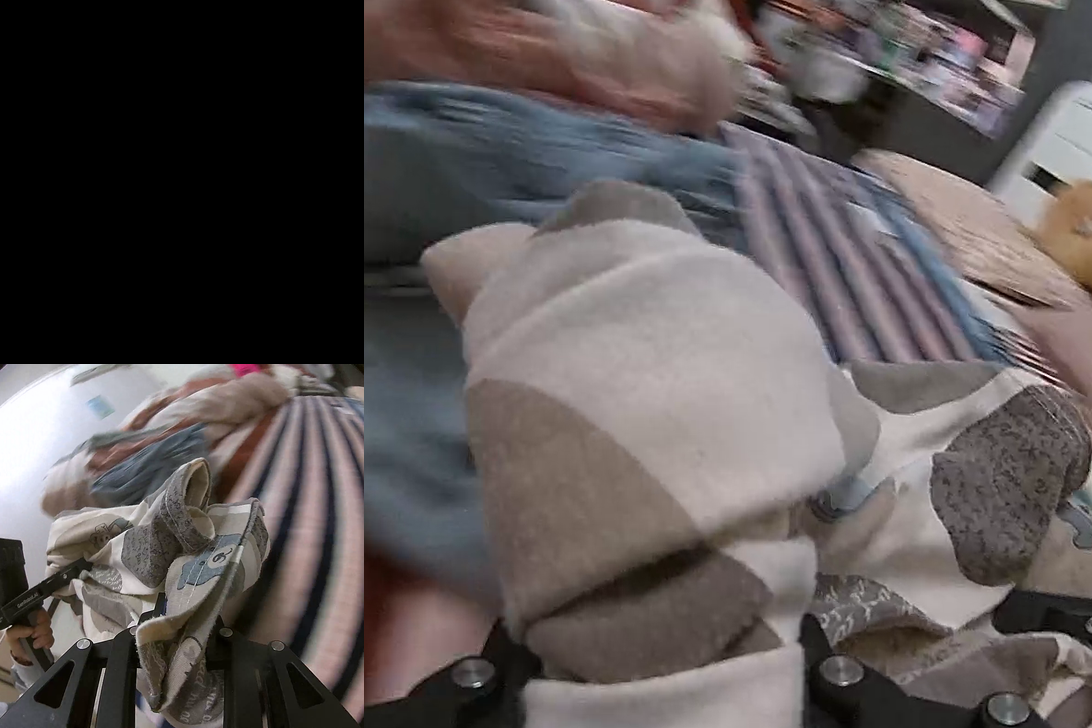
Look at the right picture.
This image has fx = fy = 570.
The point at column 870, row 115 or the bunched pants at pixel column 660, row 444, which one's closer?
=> the bunched pants at pixel column 660, row 444
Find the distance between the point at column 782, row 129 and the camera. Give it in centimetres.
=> approximately 191.5cm
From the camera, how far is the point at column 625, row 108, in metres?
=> approximately 0.327m
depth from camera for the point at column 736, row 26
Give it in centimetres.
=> approximately 176.9cm
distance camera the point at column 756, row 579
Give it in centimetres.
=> approximately 7.0cm
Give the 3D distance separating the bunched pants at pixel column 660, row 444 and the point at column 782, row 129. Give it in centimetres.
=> approximately 204.5cm
